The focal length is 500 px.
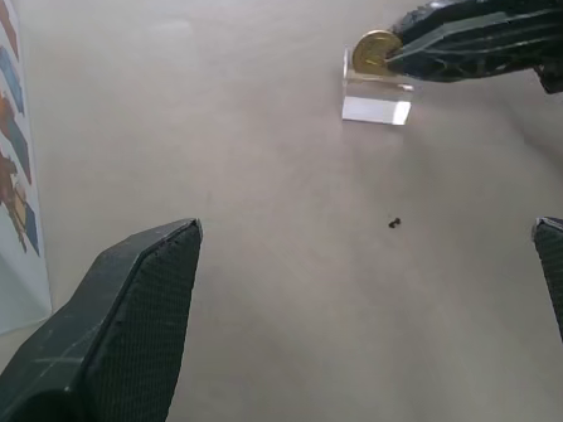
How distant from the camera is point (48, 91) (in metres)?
0.24

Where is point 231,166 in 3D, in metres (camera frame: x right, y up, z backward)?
(-0.021, 0.019, -0.213)

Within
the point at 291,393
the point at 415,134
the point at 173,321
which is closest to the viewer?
the point at 173,321

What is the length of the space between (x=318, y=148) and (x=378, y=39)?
0.05 meters

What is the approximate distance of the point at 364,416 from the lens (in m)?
0.15

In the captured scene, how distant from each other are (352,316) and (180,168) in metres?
0.10

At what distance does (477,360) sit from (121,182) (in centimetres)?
15.2

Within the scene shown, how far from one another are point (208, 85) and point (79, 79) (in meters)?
0.06

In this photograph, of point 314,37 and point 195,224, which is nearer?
point 195,224

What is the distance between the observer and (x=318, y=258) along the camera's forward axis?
188mm

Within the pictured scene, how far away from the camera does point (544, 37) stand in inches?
7.45

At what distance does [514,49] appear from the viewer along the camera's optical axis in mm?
198

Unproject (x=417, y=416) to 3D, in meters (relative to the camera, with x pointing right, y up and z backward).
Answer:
(0.043, -0.066, -0.155)

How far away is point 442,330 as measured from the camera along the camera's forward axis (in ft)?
0.56

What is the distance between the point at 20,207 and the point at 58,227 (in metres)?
0.02

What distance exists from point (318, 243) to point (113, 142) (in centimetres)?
10.0

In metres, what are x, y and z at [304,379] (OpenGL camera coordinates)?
(0.007, -0.054, -0.160)

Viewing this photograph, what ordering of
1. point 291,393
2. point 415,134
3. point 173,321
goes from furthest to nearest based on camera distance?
point 415,134 > point 291,393 > point 173,321

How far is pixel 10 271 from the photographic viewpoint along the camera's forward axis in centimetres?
15.0

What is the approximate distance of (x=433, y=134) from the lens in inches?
8.84

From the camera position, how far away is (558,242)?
0.09 m

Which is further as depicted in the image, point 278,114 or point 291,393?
point 278,114

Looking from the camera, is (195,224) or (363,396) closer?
(195,224)
